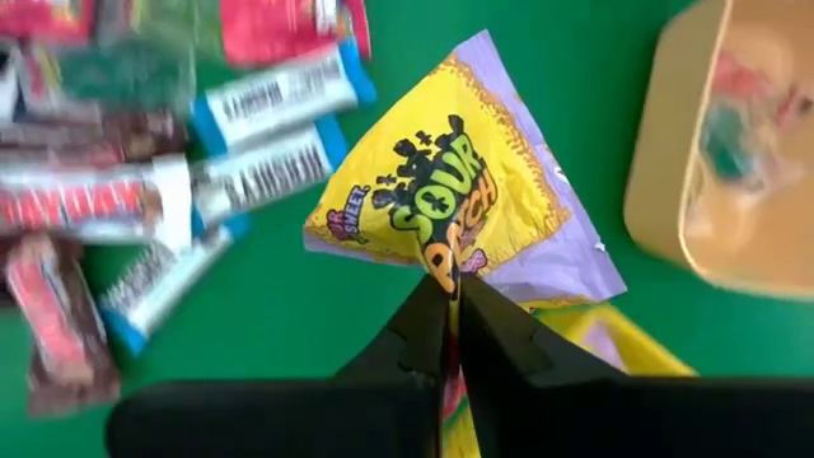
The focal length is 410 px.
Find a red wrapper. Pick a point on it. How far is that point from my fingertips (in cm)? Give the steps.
Where the fingertips would meet: at (445, 297), depth ≈ 10.9 cm
Red wrapper: at (275, 31), depth ≈ 20.4 cm
Forward = object depth - fingertip depth = 20.4 - 10.9 = 9.5 cm
Right of the fingertips ≈ -7.6 cm
Down from the fingertips ≈ -11.6 cm
Distance = sqrt(forward^2 + right^2 + down^2) = sqrt(9.5^2 + (-7.6)^2 + (-11.6)^2) = 16.8 cm
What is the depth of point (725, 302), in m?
0.260
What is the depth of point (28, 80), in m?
0.192
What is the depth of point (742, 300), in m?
0.262
